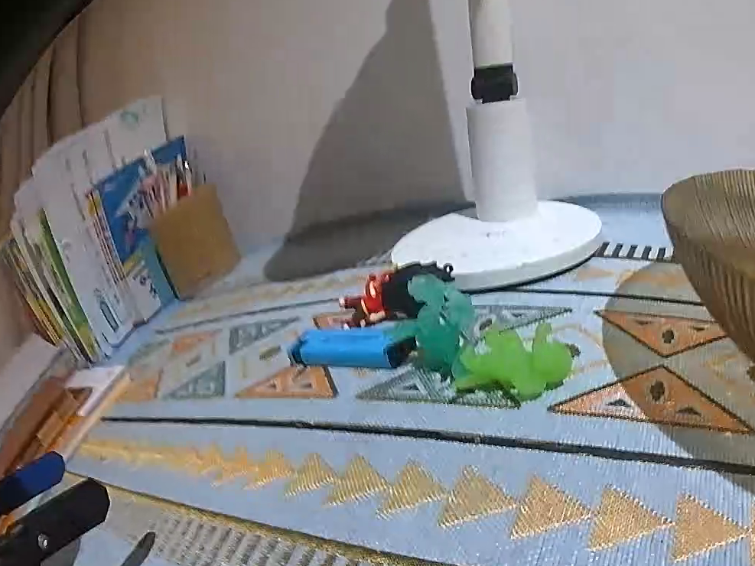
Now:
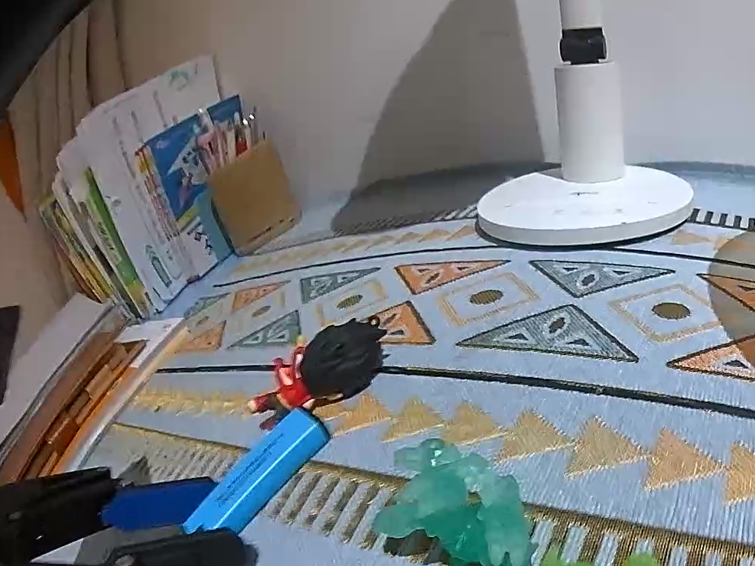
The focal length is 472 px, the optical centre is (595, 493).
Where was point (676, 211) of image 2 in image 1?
[580, 247]
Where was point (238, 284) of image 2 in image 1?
[177, 331]
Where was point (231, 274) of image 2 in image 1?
[172, 320]
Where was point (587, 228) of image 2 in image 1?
[492, 270]
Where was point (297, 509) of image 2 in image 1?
[210, 560]
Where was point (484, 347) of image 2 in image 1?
[380, 399]
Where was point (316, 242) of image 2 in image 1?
[249, 288]
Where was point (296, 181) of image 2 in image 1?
[235, 224]
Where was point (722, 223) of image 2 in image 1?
[630, 255]
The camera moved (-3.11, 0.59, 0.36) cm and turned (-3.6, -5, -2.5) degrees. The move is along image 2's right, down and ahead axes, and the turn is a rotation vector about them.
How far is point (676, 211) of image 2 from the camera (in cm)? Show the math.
Match in image 1: (580, 247)
Lens distortion: too large to triangulate
Estimated depth ~ 26.2 cm
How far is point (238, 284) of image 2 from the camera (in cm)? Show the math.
Match in image 1: (177, 331)
Lens distortion: too large to triangulate
Estimated depth ~ 32.3 cm
